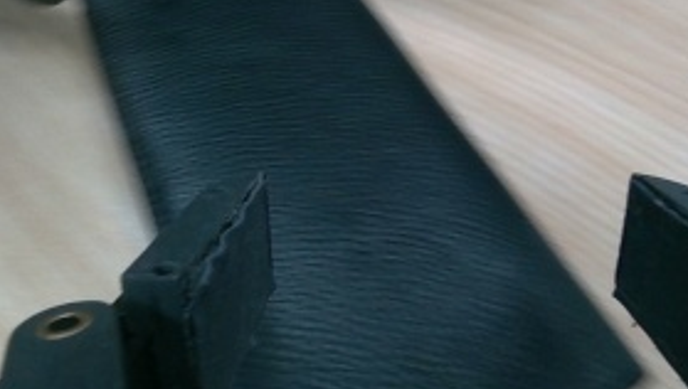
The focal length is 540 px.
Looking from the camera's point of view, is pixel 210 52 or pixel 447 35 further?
pixel 447 35

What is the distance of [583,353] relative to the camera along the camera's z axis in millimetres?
126

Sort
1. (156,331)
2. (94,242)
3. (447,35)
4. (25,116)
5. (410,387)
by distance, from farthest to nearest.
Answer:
1. (447,35)
2. (25,116)
3. (94,242)
4. (410,387)
5. (156,331)

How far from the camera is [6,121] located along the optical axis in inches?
6.98

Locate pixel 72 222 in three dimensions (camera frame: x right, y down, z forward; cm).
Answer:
(-7.5, 0.8, 15.8)

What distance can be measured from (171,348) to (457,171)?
101 millimetres

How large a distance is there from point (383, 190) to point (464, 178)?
0.02 metres

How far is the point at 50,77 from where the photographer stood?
18.8 centimetres

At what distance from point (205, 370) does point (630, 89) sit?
0.612 ft

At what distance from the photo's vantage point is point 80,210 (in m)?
0.16

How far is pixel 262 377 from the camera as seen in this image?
0.12 m

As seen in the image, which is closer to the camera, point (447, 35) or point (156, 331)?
point (156, 331)

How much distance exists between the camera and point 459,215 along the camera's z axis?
14.2 centimetres

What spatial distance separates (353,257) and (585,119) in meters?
0.10

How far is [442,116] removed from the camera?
0.528 feet

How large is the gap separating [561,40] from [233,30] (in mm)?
127

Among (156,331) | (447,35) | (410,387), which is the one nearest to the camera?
(156,331)

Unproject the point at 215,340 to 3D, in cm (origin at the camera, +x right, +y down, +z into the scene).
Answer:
(-1.6, 1.9, 7.2)

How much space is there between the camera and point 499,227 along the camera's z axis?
140 mm

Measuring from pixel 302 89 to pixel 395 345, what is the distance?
8.2 centimetres

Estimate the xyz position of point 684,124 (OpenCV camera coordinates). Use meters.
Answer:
(0.125, -0.026, 0.184)

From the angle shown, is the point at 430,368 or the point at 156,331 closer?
the point at 156,331

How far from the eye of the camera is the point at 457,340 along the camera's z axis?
126 mm
